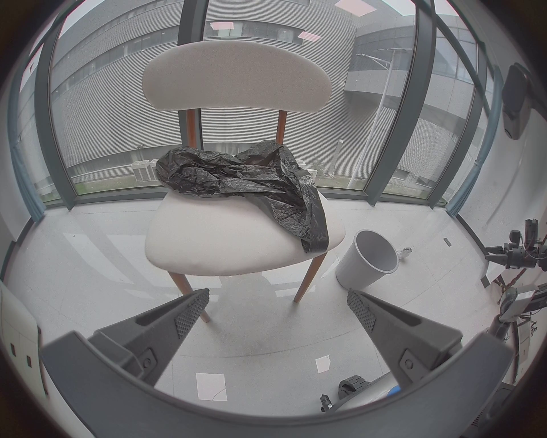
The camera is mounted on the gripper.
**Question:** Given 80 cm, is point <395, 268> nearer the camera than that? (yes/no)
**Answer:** Yes.

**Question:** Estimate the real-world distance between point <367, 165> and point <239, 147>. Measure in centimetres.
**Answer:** 106.4 cm.

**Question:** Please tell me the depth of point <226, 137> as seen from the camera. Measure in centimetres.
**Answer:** 79.9 cm.

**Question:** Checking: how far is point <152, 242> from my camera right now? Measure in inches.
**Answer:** 7.6 in.

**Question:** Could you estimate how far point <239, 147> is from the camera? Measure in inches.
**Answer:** 33.8 in.

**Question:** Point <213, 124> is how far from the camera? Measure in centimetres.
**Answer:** 72.8 cm.

